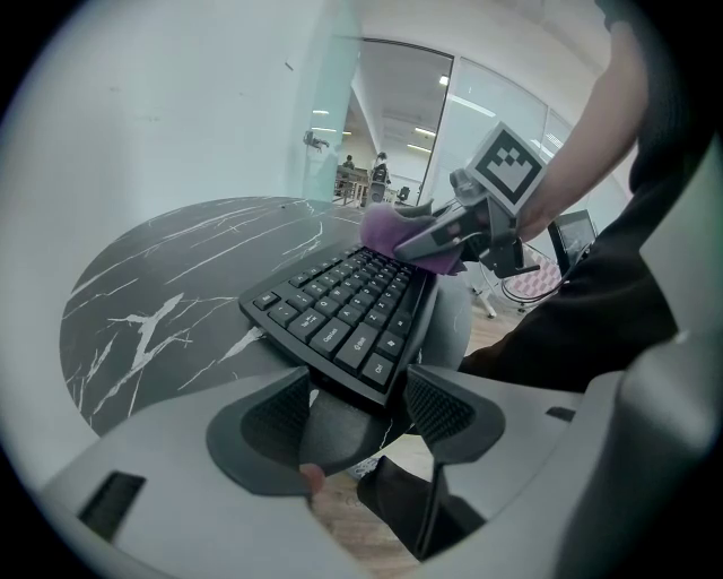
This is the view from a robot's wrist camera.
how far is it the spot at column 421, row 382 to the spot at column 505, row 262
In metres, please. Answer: Approximately 0.185 m
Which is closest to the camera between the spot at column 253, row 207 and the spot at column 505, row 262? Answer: The spot at column 505, row 262
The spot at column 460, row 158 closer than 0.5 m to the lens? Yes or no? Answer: No
